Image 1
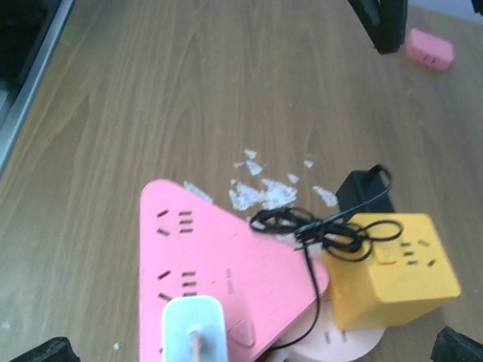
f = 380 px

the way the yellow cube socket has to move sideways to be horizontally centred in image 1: left.
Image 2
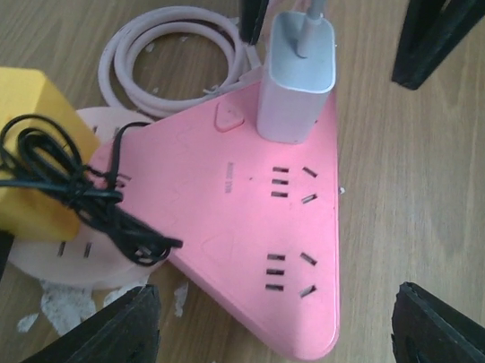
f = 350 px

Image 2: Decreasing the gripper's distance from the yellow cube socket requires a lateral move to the left.
